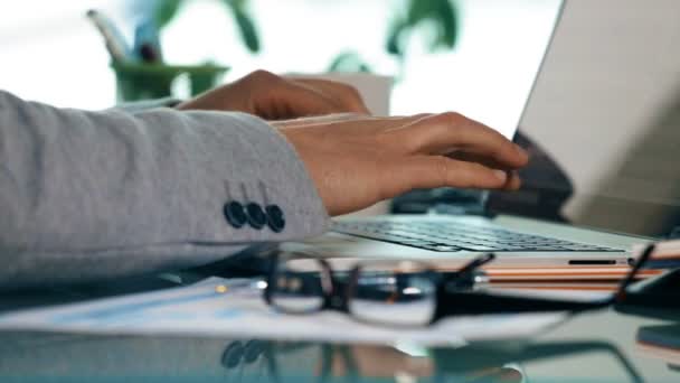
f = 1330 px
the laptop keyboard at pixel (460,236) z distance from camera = 103.6 centimetres.
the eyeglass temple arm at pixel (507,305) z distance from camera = 71.0 centimetres.
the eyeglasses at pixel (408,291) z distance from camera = 70.7 centimetres.
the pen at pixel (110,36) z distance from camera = 175.3 centimetres.
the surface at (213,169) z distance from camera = 77.4 centimetres.
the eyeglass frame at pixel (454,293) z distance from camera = 70.2 centimetres.
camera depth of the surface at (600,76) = 118.8 centimetres.
